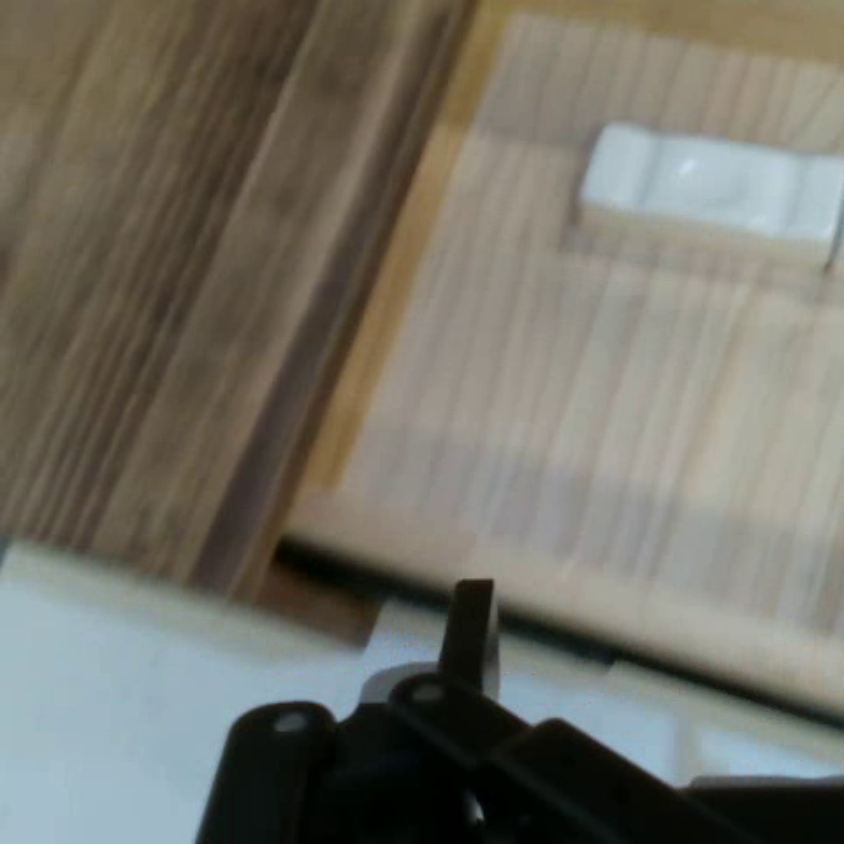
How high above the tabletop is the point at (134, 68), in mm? 0mm
